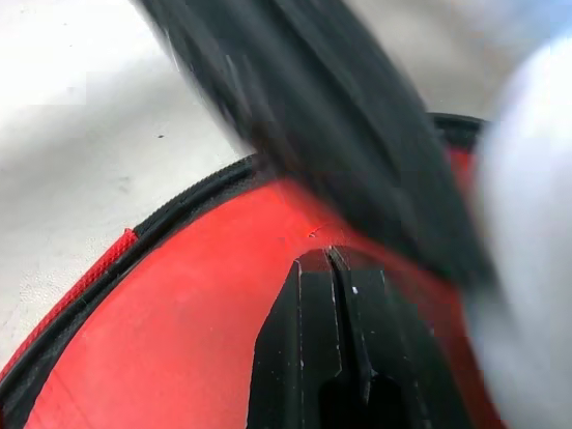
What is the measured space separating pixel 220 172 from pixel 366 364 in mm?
73

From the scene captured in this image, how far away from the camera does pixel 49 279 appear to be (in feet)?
0.42

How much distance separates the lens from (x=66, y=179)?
0.15m

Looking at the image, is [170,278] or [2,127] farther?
[2,127]

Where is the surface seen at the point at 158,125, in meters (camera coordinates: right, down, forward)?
(-0.048, -0.034, 0.155)

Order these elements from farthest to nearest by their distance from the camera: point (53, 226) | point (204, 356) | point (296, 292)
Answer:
point (53, 226) > point (204, 356) > point (296, 292)

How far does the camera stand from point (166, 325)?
0.330ft

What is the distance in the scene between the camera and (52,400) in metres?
0.09

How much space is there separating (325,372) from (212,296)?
0.05 metres

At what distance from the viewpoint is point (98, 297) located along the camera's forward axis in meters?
0.10

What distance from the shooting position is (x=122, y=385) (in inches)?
3.75

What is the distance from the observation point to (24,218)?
141 mm

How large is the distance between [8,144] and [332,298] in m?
0.15

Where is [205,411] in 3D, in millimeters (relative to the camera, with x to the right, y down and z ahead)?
(-18, 45, 92)

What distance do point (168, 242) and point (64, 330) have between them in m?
0.03

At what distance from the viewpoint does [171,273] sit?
0.10 metres

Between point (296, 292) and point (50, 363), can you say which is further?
point (50, 363)

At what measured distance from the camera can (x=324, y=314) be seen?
69 mm

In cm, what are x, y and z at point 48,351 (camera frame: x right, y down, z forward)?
(-5.9, 3.4, 9.9)

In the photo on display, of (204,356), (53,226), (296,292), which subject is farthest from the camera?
(53,226)

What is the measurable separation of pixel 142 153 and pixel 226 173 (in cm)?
4.9

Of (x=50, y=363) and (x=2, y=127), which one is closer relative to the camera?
(x=50, y=363)
